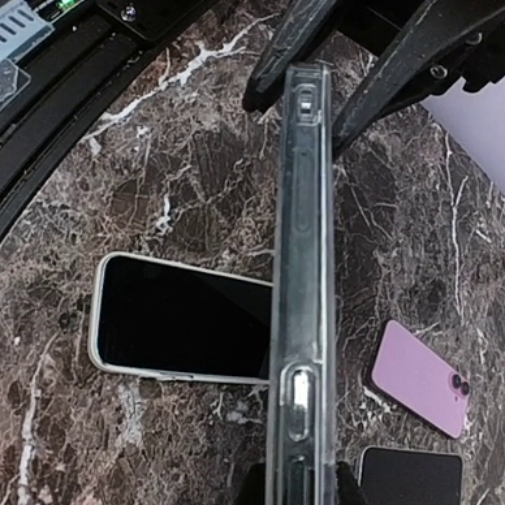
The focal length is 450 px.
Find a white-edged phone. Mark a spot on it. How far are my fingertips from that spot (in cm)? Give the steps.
Where the fingertips would meet: pixel (299, 481), depth ≈ 9.4 cm
White-edged phone: pixel (167, 319), depth ≈ 27.4 cm
Ahead = object depth − fingertip depth = 27.4 − 9.4 = 18.0 cm
Right of the fingertips ≈ -8.3 cm
Down from the fingertips ≈ -1.1 cm
Total distance = √(ahead² + right² + down²) = √(18.0² + (-8.3)² + (-1.1)²) = 19.9 cm
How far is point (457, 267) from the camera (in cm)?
51.9
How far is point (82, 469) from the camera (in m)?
0.222
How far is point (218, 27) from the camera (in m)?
0.400
